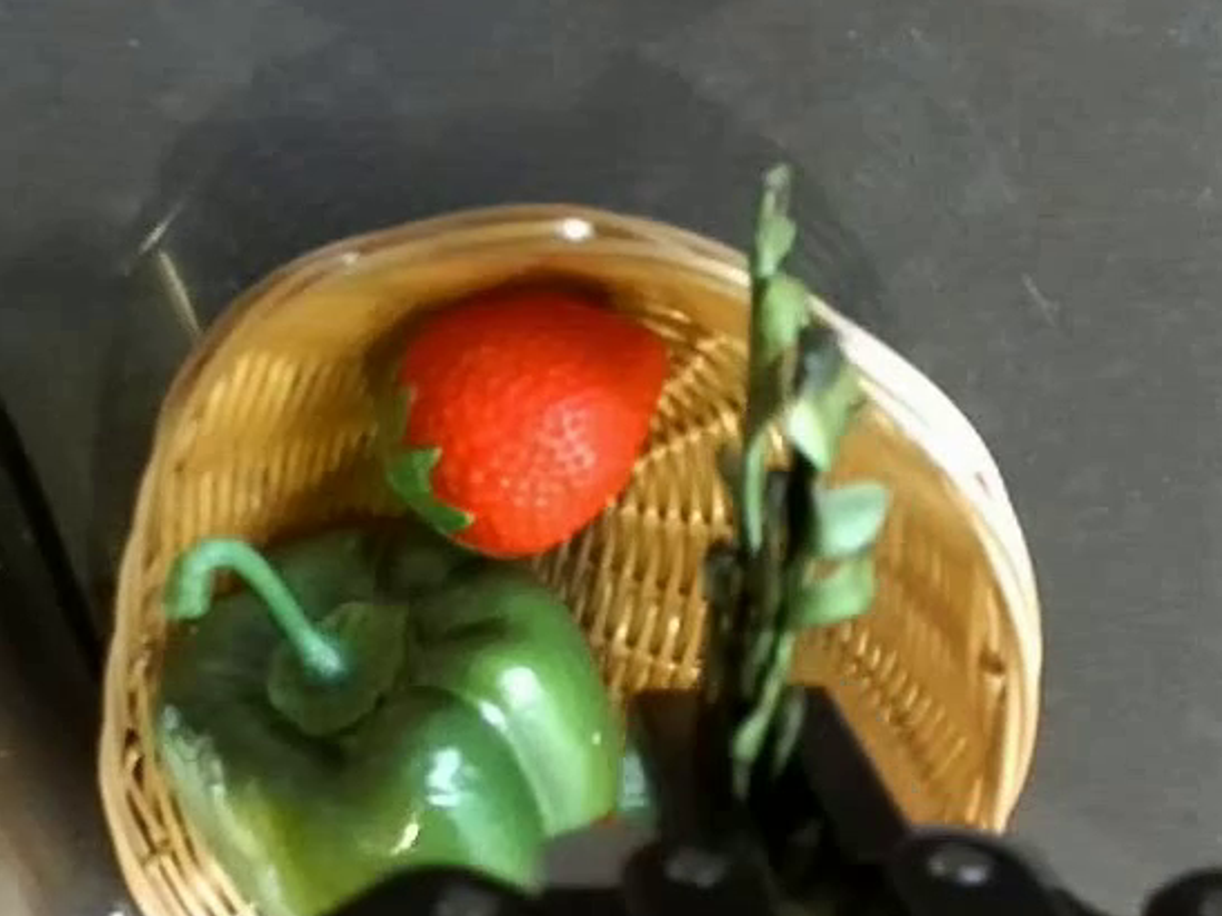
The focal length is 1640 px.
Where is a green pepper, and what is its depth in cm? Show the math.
Pixel: (392, 736)
Edge pixels: (160, 751), (595, 669)
Size in pixels = sqrt((595 - 160)^2 + (751 - 669)^2) = 443 px
True size ≈ 8.0 cm
Distance from the camera = focal length * true size / size in pixels = 1640 * 8.0 / 443 = 29.6 cm
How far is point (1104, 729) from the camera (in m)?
0.33
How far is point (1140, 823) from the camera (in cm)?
34.3
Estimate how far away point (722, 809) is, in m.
0.14
